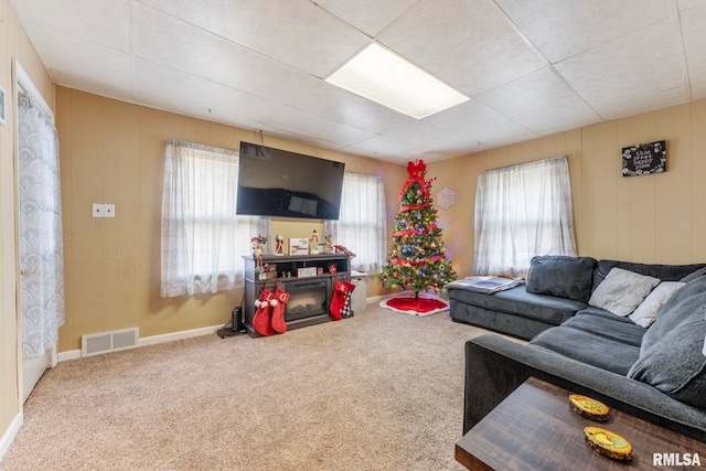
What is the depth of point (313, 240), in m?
4.059
